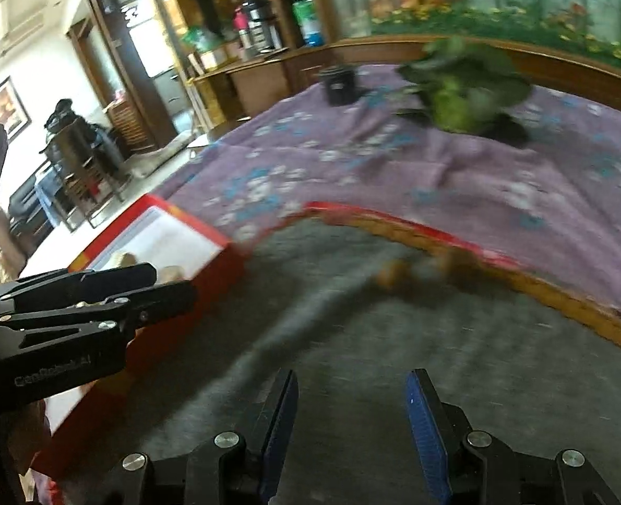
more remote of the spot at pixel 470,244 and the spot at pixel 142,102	the spot at pixel 142,102
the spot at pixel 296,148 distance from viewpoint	15.9 inches
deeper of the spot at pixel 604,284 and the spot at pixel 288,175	the spot at pixel 288,175
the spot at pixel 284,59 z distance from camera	52.2 inches
